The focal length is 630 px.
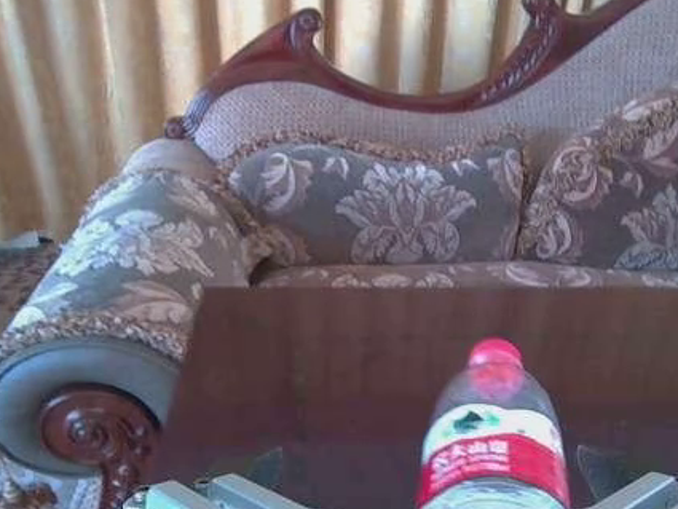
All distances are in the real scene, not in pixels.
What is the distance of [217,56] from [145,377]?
1.474m

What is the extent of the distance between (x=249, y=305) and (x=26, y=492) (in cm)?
71.4

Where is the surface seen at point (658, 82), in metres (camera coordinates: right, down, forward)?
(0.782, -0.424, 1.509)

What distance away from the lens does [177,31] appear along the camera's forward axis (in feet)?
6.639

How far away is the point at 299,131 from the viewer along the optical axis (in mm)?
1413

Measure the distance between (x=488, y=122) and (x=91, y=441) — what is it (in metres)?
1.156

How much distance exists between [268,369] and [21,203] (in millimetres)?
2080

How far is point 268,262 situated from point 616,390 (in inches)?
41.76

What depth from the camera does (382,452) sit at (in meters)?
0.340

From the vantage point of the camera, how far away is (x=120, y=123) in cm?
214.8

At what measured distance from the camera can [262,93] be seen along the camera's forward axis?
60.32 inches

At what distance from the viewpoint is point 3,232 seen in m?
2.230

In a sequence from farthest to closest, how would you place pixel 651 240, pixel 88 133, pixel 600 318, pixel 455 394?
pixel 88 133 > pixel 651 240 > pixel 600 318 > pixel 455 394

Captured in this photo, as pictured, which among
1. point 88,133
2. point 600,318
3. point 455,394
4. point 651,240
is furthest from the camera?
point 88,133

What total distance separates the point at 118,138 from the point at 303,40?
0.895 m

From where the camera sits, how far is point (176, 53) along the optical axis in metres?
2.056

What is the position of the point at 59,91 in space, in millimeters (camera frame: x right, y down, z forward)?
(-854, -495, 2071)

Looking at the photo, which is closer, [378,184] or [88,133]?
[378,184]

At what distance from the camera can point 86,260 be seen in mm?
994

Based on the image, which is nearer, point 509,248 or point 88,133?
point 509,248

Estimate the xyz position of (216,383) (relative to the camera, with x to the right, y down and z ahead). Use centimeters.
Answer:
(-7.6, 8.1, 39.3)

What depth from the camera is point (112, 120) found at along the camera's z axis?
2.145 metres

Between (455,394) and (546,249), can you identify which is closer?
(455,394)
